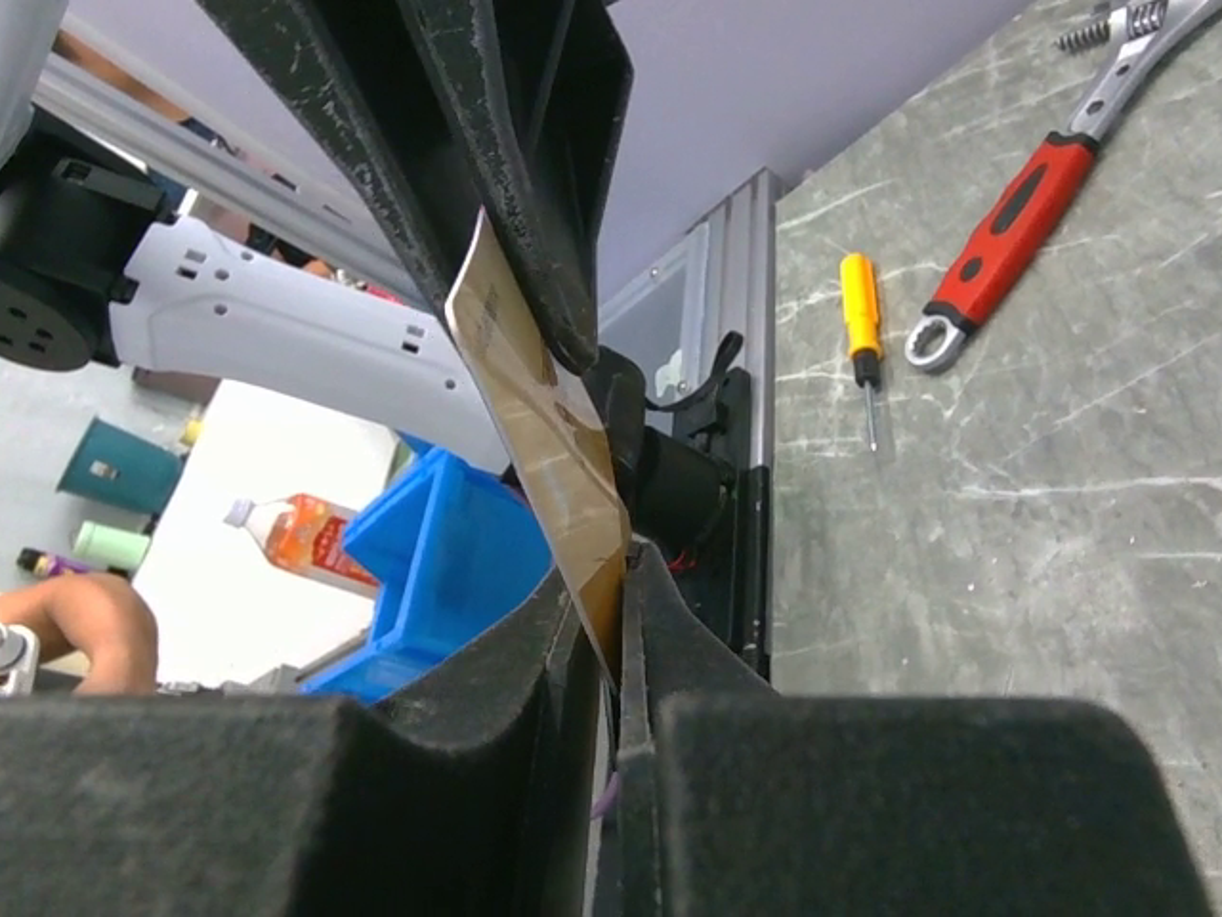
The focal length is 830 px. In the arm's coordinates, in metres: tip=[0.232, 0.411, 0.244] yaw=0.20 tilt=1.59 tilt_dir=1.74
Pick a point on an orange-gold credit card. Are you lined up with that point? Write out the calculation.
Orange-gold credit card: at (568, 488)
Spot straight below the gripper: (1180, 835)
Error right in the image ≈ 0.025 m (as if seen from straight overhead; perspective puts the point's pixel left of the landing spot)
Error up in the image ≈ -0.014 m (as if seen from straight overhead; perspective puts the point's pixel above the landing spot)
Image right, in the arm's axes = (cos(yaw), sin(yaw)) = (cos(0.20), sin(0.20)) = (0.980, 0.199)
Image up, in the arm's axes = (-sin(yaw), cos(yaw)) = (-0.199, 0.980)
Move = error right * image right + error up * image up = 0.025 * (0.980, 0.199) + (-0.014) * (-0.199, 0.980) = (0.027, -0.009) m
Target = tip + move = (0.232, 0.411) + (0.027, -0.009) = (0.259, 0.402) m
Length of the move = sqrt(0.027^2 + (-0.009)^2) = 0.028 m
Lined up (within 0.02 m)? 0.028 >= 0.02, so no
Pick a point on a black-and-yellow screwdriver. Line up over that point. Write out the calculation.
Black-and-yellow screwdriver: at (860, 295)
Spot straight below the gripper: (1180, 835)
Error right in the image ≈ -0.045 m
Error up in the image ≈ 0.307 m
Image right, in the arm's axes = (cos(yaw), sin(yaw)) = (cos(0.20), sin(0.20)) = (0.980, 0.199)
Image up, in the arm's axes = (-sin(yaw), cos(yaw)) = (-0.199, 0.980)
Move = error right * image right + error up * image up = -0.045 * (0.980, 0.199) + 0.307 * (-0.199, 0.980) = (-0.105, 0.292) m
Target = tip + move = (0.232, 0.411) + (-0.105, 0.292) = (0.127, 0.703) m
Length of the move = sqrt((-0.105)^2 + 0.292^2) = 0.310 m
Lined up before the move (within 0.02 m)? 0.310 >= 0.02, so no
